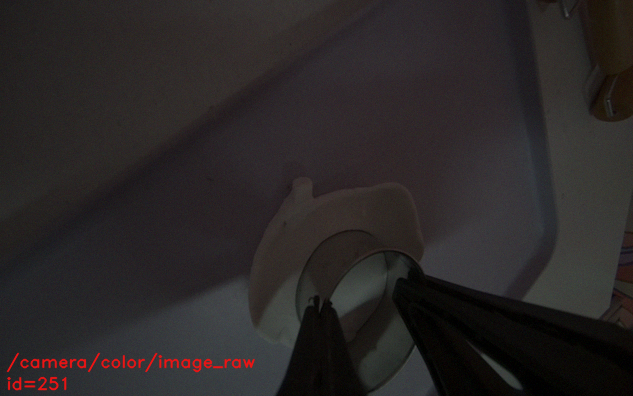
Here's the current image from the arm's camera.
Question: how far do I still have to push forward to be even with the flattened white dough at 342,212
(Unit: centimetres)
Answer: About 3.6 cm.

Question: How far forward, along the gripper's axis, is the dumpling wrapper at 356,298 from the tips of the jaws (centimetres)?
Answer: About 2.5 cm.

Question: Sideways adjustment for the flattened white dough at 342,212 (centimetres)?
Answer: 1.3 cm to the right.

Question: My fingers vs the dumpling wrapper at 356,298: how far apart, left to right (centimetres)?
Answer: 2.2 cm to the right.

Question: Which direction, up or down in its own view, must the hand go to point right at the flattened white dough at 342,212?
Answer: Up.

